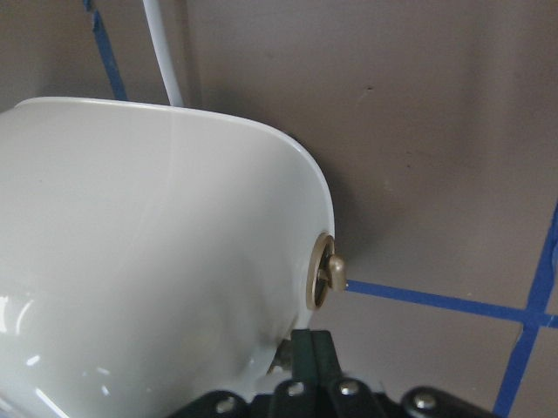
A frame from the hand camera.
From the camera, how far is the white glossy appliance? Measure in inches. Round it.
About 5 inches.
